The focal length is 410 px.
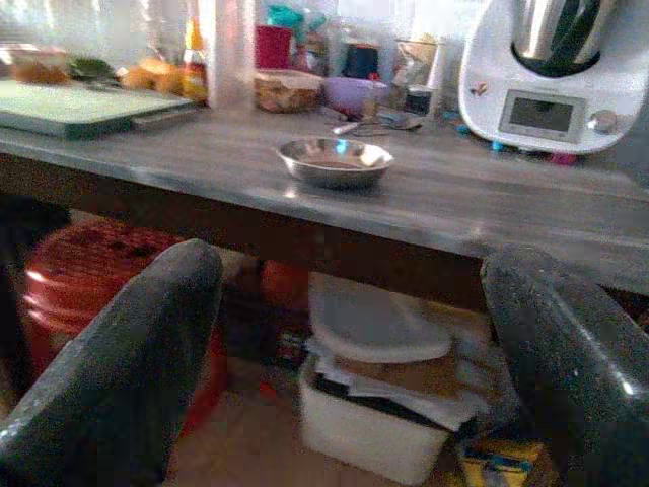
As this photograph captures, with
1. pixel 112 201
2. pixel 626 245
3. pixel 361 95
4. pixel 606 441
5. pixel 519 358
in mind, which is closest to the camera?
pixel 606 441

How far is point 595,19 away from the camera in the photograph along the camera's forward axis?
594 millimetres

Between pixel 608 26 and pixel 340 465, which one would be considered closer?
pixel 608 26

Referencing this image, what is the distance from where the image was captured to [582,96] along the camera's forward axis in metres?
0.623

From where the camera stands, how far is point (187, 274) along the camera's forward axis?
7.9 cm

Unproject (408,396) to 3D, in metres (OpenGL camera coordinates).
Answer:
(0.156, -0.289, -0.754)

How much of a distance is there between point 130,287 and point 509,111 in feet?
2.300

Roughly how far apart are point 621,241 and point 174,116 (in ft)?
2.092

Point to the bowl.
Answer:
(336, 160)

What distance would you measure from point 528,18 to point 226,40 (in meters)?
0.489

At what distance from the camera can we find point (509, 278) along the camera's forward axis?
86 millimetres

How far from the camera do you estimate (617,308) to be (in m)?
0.067

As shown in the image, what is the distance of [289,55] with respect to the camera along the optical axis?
899 millimetres

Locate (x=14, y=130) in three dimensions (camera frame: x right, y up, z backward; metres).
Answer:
(-0.396, 0.140, -0.522)

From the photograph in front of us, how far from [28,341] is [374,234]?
772mm

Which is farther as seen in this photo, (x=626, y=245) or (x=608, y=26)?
(x=608, y=26)

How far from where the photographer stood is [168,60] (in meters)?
0.921

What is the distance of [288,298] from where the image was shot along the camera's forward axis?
1.035m
